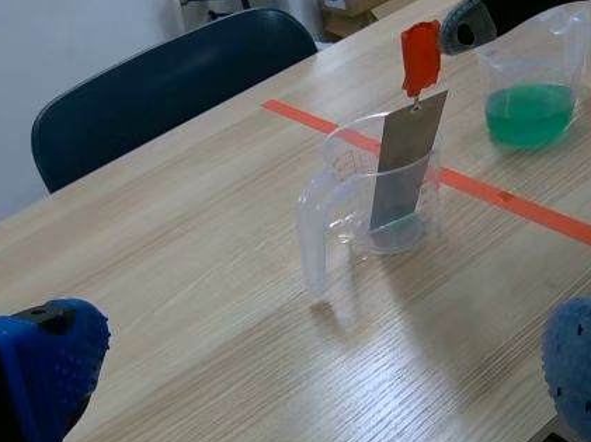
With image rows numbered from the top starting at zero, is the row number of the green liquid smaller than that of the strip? yes
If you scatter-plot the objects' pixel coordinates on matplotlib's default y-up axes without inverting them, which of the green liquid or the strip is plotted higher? the strip
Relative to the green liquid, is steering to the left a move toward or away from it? away from
